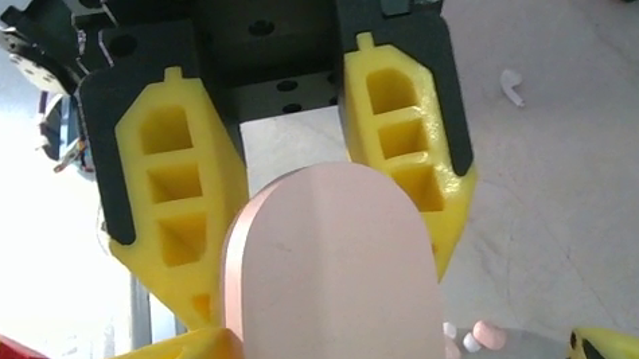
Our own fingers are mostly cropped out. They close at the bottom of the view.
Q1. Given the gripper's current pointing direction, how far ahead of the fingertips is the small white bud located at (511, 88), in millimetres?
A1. About 336 millimetres

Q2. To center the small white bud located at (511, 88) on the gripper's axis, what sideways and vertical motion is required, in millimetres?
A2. 91 millimetres to the right, then 64 millimetres down

